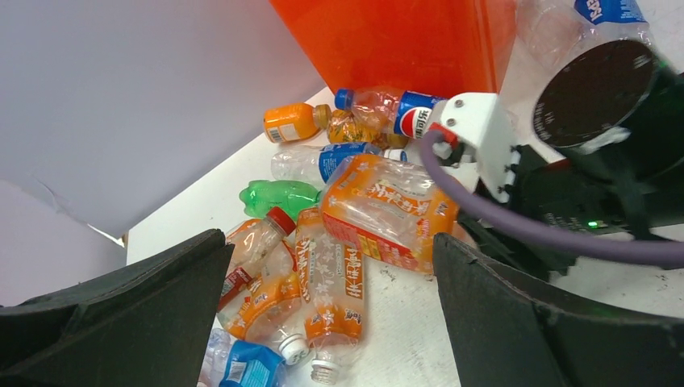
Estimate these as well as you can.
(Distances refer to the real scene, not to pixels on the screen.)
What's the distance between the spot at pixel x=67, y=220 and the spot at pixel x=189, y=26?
0.440 m
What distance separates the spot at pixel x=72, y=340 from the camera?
0.063 m
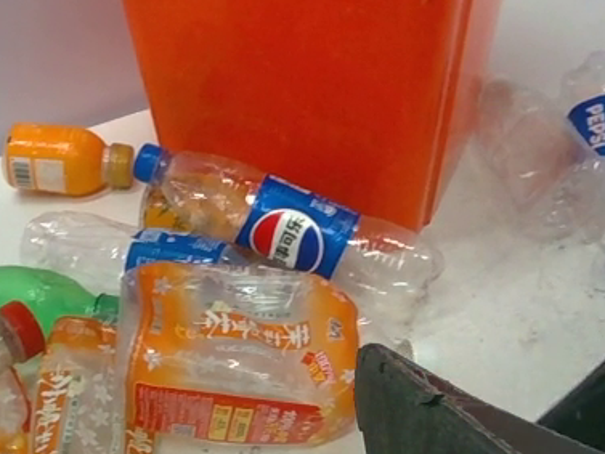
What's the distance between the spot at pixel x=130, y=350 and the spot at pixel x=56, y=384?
0.074 m
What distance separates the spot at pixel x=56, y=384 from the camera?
0.418 m
